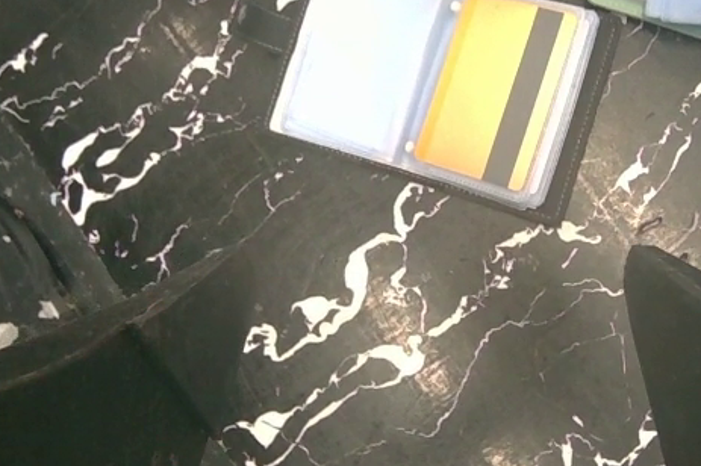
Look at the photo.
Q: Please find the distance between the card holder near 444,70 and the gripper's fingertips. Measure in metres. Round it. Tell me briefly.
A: Right now, the card holder near 444,70 is 0.18 m from the gripper tips.
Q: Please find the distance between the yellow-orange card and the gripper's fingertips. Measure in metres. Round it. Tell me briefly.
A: Right now, the yellow-orange card is 0.18 m from the gripper tips.
